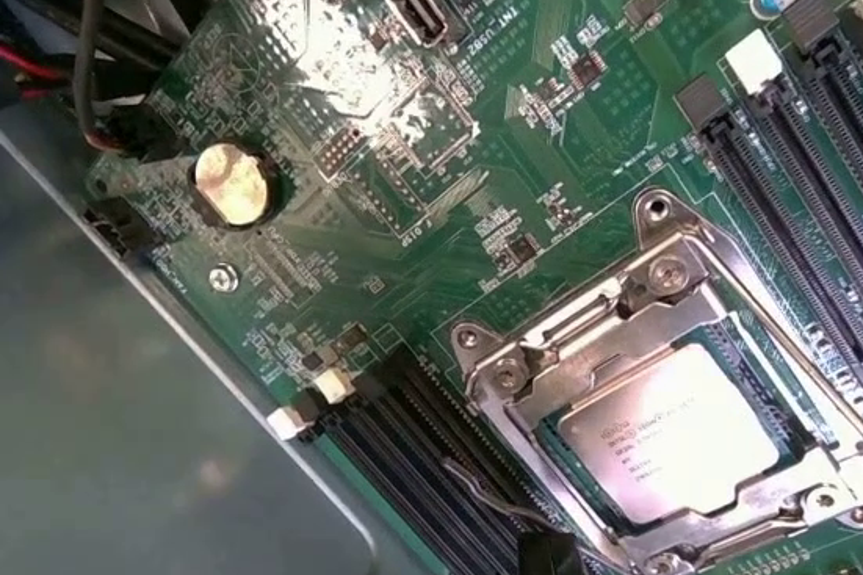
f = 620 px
> Taking depth into account, what's the distance between the coin battery seen at (231,182) and the green motherboard seen at (470,166)? Reply in plain English.
The Euclidean distance from the coin battery to the green motherboard measures 6.1 cm.
> What's the actual width across the cpu? Reply in plain English.
In reality, the cpu is 4.3 cm wide.
> Depth estimate for the green motherboard, please. Reply in plain English.
The distance from the camera to the green motherboard comes out to 14.3 cm.
